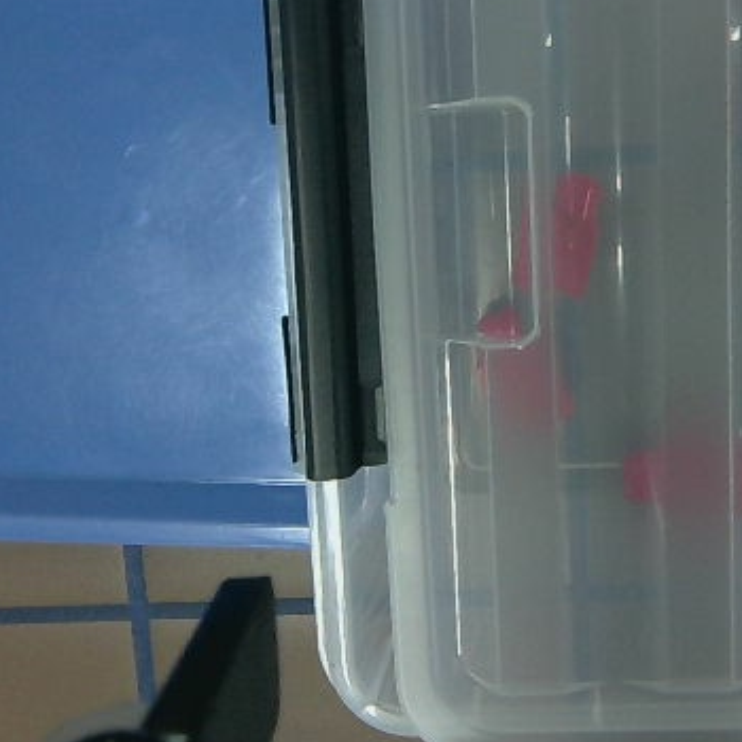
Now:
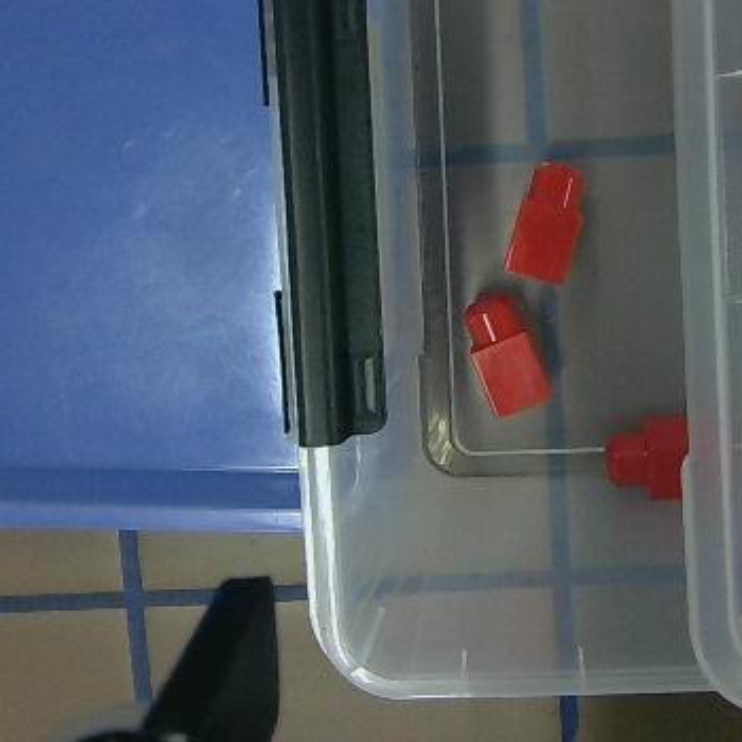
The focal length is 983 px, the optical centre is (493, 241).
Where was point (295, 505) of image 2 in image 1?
[302, 521]
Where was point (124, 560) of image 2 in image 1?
[128, 574]
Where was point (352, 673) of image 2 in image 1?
[362, 710]
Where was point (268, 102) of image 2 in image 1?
[274, 120]
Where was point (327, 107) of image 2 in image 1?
[336, 126]
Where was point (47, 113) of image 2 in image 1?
[47, 117]
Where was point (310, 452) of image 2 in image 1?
[319, 485]
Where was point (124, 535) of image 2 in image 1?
[128, 549]
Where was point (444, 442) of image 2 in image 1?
[452, 455]
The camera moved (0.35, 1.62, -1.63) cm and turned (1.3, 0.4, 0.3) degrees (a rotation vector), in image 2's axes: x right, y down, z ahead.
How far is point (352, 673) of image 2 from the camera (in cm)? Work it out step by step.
In image 1: (362, 710)
Lens distortion: small
With the camera's turn undone = (362, 710) rotated by (-1.3, -0.4, -0.3) degrees = (356, 739)
Shift in y = 739 − 673 = 66 px
Pixels from centre = 739 − 241 = 498 px
Depth = (focal length × move down − pixels from centre × move ahead) ÷ shift = (983 × 1.62 − 498 × (-1.63)) ÷ 66 = (1592.46 − (-811.74)) ÷ 66 = 2404.2 ÷ 66 = 36.4 cm
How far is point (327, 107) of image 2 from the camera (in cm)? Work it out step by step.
In image 1: (336, 126)
Lens distortion: small
With the camera's turn undone = (336, 126) rotated by (-1.3, -0.4, -0.3) degrees = (329, 149)
Shift in y = 149 − 107 = 42 px
Pixels from centre = 149 − 241 = -92 px
Depth = (focal length × move down − pixels from centre × move ahead) ÷ shift = (983 × 1.62 − (-92) × (-1.63)) ÷ 42 = (1592.46 − 149.96) ÷ 42 = 1442.5 ÷ 42 = 34.3 cm
